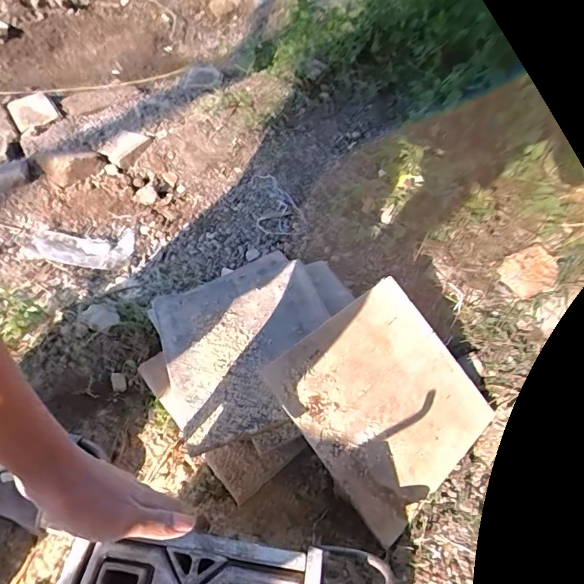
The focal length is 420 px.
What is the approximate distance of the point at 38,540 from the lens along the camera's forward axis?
1.656 feet

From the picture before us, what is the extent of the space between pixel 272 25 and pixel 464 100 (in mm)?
907

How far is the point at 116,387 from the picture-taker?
0.628 m

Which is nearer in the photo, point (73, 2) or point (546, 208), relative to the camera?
point (546, 208)

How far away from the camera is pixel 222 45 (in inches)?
54.86

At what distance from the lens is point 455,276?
0.734 m

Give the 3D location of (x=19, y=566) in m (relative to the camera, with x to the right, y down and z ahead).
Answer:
(-0.320, 0.321, 0.488)

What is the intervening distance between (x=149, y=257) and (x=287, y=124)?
47.5 cm

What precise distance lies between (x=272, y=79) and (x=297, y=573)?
3.562ft

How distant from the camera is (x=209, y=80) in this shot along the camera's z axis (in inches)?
45.43

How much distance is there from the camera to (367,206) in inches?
32.68

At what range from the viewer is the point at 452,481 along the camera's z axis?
1.794 feet

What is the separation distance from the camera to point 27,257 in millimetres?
794

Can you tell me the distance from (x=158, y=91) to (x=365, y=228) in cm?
78.6

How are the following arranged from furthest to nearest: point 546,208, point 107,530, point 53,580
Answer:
1. point 546,208
2. point 53,580
3. point 107,530

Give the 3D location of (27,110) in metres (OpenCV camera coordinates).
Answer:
(-0.674, -0.462, 1.062)

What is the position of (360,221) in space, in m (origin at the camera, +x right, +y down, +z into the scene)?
(0.135, -0.138, 0.821)

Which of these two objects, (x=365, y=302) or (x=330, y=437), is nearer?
(x=330, y=437)

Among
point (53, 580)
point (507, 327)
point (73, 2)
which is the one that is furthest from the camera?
point (73, 2)

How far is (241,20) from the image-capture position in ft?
4.738

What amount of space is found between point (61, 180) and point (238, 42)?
0.843 meters

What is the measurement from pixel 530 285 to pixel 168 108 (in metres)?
0.922

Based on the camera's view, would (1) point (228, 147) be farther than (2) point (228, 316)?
Yes
